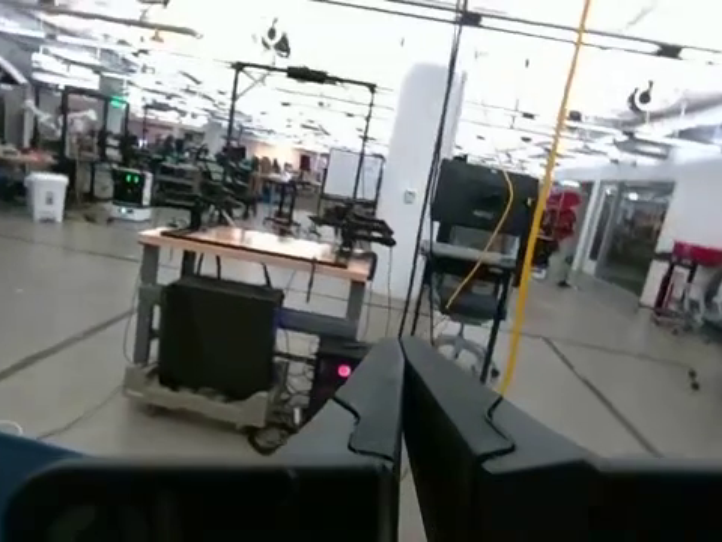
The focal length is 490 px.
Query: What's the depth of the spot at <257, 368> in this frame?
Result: approximately 241cm
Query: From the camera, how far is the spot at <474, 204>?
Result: approximately 287cm
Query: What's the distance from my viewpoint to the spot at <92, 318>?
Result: approximately 329cm
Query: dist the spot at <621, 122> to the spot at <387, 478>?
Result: approximately 656cm
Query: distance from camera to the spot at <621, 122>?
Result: approximately 561cm
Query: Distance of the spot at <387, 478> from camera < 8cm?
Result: yep
